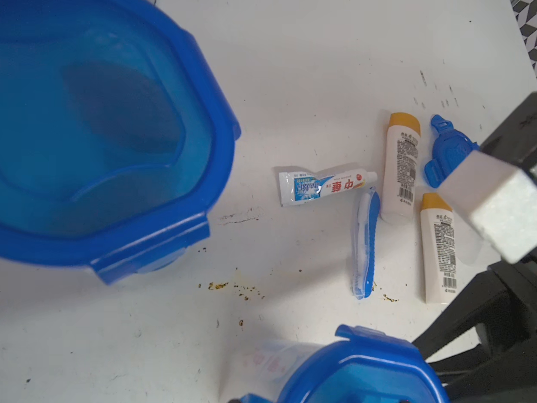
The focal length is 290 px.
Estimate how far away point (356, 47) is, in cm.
34.3
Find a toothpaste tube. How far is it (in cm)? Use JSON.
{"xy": [303, 186], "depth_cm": 26.6}
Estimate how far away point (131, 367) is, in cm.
19.5
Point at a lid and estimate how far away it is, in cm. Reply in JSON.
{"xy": [55, 127], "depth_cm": 8.6}
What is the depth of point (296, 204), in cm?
27.2
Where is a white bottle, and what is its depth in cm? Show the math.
Pixel: (403, 127)
Endpoints: (396, 224), (404, 112)
Apparent size = sqrt((404 - 396)^2 + (224 - 112)^2) = 112 px
Real size: about 12.0 cm
Distance = focal length * real size / apparent size = 290 * 12.0 / 112 = 31.1 cm
